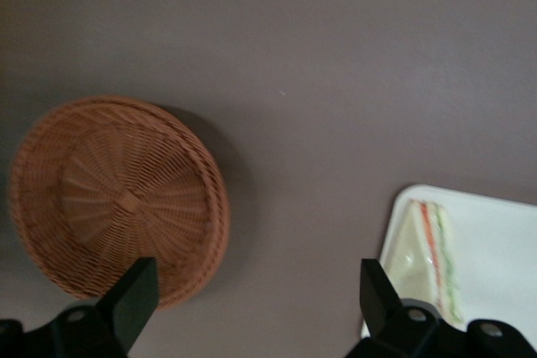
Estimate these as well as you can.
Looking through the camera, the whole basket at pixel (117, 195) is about 478 millimeters away.
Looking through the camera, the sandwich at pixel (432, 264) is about 450 millimeters away.
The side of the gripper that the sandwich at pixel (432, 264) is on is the right.
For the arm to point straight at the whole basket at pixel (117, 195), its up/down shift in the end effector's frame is 60 millimeters down.
